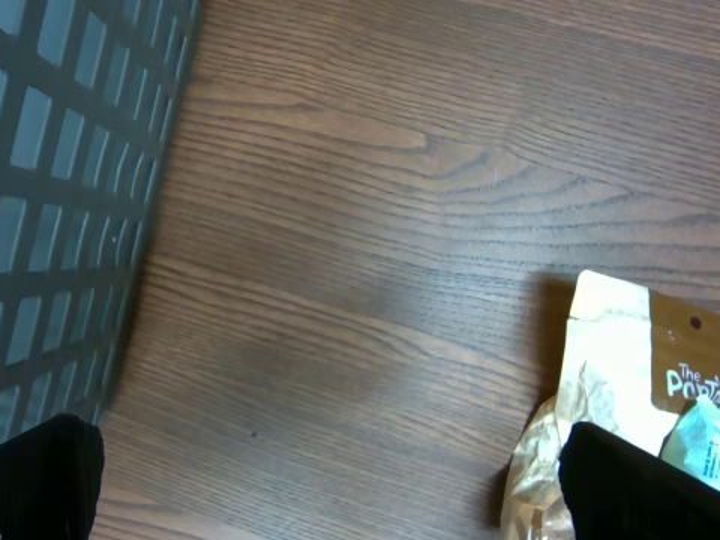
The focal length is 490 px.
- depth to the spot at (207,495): 0.317 metres.
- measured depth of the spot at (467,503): 0.317 metres.
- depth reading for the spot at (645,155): 0.314 metres.
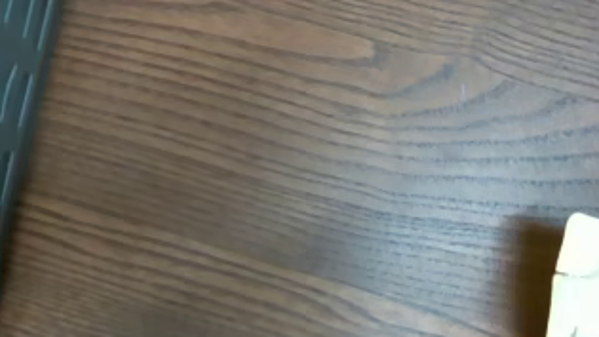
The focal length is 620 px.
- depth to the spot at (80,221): 0.312 metres.
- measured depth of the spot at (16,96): 0.273 metres.
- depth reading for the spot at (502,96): 0.319 metres.
